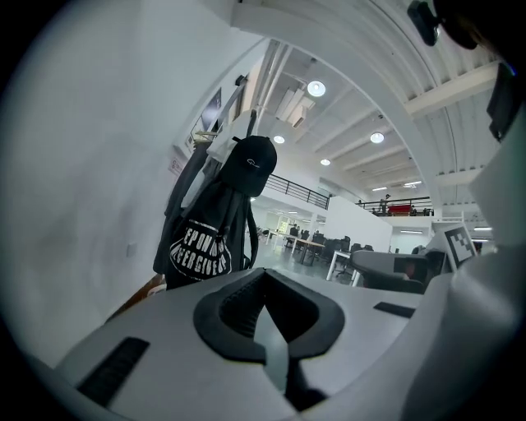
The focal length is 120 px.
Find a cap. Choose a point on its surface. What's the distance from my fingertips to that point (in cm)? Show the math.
Where the fingertips would meet: pixel (272, 266), depth ≈ 11.0 cm
Cap: pixel (251, 163), depth ≈ 40.5 cm
Forward = object depth - fingertip depth = 40.5 - 11.0 = 29.5 cm
Right of the fingertips ≈ -5.0 cm
Down from the fingertips ≈ -21.1 cm
Straight-line distance = √(forward² + right² + down²) = √(29.5² + (-5.0)² + (-21.1)²) = 36.6 cm
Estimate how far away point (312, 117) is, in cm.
404.5
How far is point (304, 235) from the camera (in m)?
5.695
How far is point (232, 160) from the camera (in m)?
0.409
